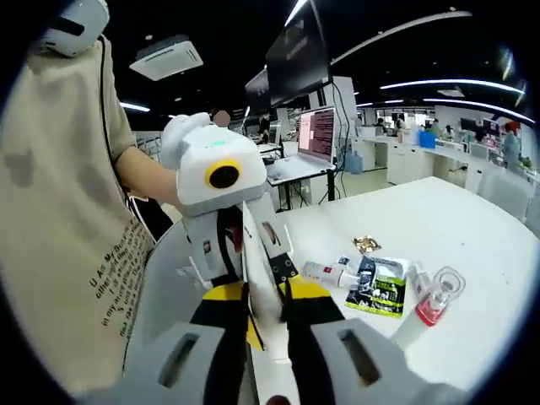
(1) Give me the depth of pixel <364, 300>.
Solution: 9.9 inches.
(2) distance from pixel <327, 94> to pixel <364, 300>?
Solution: 184.6 inches.
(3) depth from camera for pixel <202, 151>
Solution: 4.2 inches.
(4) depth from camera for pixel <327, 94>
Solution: 145.0 inches.
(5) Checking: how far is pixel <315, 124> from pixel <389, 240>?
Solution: 21.6 inches.
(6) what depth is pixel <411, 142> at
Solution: 76.6 inches.
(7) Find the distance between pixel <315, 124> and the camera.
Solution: 27.3 inches.
